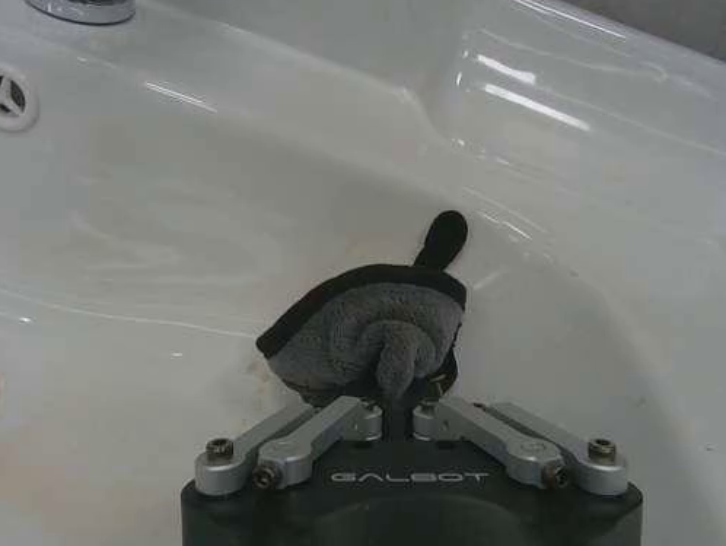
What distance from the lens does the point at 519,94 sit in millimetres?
304

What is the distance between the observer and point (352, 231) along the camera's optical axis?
0.26m

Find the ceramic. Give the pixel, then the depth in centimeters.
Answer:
(602, 241), 26.3 centimeters

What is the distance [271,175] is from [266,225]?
24 millimetres

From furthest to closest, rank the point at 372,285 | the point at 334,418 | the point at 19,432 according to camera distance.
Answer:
1. the point at 19,432
2. the point at 372,285
3. the point at 334,418

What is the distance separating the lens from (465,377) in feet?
0.77

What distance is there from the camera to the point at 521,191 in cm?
27.9

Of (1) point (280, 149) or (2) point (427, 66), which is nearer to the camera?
(1) point (280, 149)

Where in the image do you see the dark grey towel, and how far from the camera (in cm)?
(366, 329), 19.7 cm

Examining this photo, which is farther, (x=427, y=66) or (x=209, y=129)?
(x=427, y=66)

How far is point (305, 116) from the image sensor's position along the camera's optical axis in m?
0.27

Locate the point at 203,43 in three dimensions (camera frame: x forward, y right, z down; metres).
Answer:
(0.287, -0.082, -0.118)

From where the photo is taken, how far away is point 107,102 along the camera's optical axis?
0.794 feet

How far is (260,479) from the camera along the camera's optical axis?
122mm

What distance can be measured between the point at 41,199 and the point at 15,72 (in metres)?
0.06

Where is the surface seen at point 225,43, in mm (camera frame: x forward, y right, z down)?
(295, -73, -122)

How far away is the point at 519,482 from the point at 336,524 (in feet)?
0.14

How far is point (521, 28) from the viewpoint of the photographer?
0.985 feet

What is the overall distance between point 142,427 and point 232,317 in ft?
0.21
